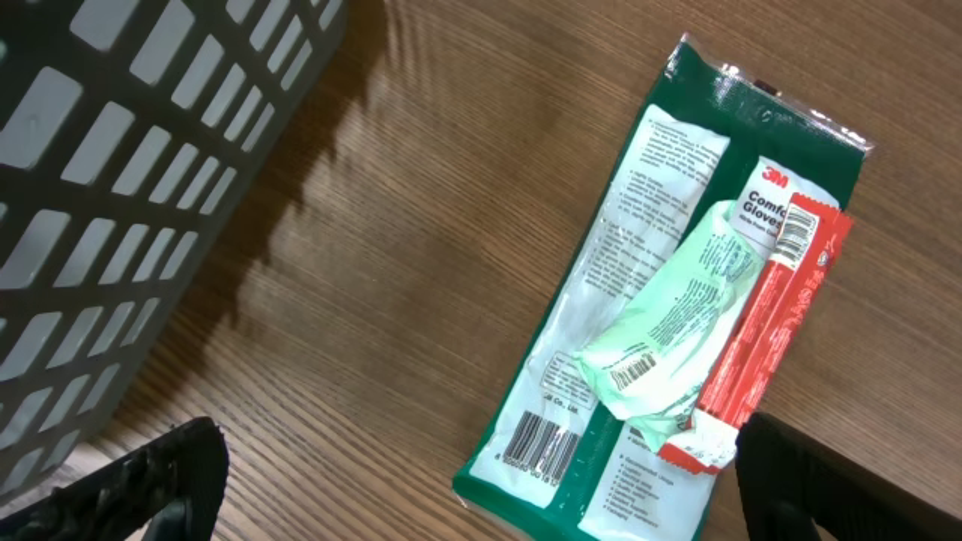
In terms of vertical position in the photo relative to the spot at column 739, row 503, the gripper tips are further up.
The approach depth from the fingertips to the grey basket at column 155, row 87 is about 10.8 centimeters.
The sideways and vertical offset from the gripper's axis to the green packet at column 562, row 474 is 4.4 centimeters to the right and 14.7 centimeters down.
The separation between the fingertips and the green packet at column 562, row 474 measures 19.6 centimeters.
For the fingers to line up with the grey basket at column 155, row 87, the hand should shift 11.4 centimeters to the left.
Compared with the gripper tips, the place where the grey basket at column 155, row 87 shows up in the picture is higher.
